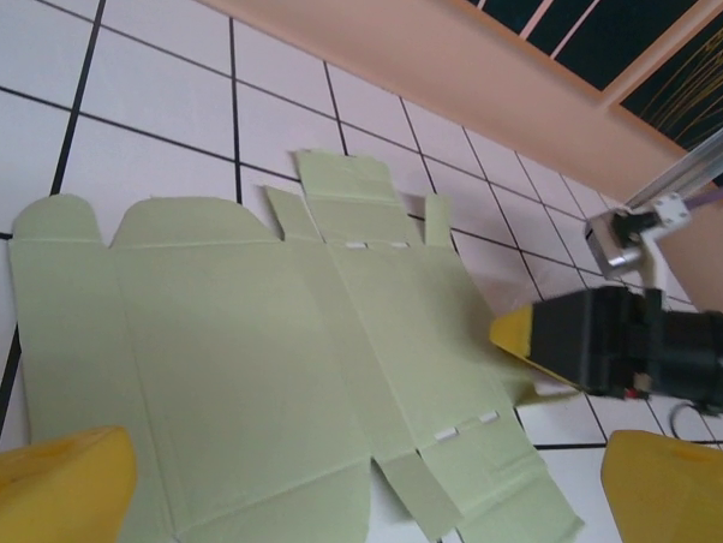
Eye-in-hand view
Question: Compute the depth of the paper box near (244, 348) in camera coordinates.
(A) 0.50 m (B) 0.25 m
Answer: B

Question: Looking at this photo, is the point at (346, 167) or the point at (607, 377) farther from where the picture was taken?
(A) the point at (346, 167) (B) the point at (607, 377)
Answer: A

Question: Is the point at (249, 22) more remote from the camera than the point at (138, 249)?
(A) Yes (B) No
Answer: A

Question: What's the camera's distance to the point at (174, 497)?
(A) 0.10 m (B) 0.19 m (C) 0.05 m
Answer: B

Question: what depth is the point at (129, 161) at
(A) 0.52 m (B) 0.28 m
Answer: B

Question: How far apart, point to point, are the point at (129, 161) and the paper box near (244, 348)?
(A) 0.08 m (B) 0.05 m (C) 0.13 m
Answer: C

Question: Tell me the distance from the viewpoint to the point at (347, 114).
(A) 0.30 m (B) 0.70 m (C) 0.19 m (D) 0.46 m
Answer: D

